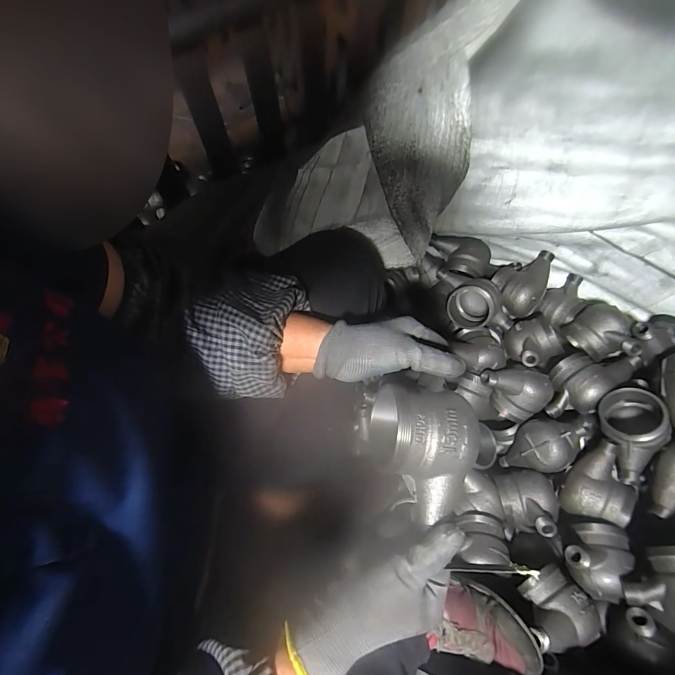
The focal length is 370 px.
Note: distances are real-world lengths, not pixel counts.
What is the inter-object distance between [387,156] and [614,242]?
43.1cm

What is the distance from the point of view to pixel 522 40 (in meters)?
0.386

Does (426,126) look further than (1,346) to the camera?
Yes

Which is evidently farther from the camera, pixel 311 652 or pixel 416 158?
pixel 416 158

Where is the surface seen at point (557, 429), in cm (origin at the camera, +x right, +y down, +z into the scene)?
(33.5, 14.0, 55.6)

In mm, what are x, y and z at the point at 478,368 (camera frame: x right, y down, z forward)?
(234, 51, 607)

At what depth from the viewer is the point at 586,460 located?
53.9 cm

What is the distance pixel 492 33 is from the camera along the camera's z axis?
0.274 metres

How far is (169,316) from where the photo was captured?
1.014 ft

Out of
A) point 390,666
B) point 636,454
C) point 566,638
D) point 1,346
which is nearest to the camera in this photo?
point 1,346

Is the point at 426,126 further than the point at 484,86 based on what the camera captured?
No

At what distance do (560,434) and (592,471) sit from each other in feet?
0.202

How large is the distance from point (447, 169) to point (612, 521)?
521 mm

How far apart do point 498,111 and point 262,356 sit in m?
0.435

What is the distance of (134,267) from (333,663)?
1.056 ft

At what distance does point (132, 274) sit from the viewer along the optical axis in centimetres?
28.3

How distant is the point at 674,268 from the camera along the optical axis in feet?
1.642

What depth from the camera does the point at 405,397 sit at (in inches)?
11.93

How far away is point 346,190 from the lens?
1.465ft

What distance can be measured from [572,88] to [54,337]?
0.545 m

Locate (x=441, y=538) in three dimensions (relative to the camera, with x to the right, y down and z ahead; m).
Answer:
(0.080, 0.155, 0.283)

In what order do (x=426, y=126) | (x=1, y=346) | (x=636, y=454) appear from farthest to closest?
(x=636, y=454) > (x=426, y=126) > (x=1, y=346)

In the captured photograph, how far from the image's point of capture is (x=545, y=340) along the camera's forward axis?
1.989 ft
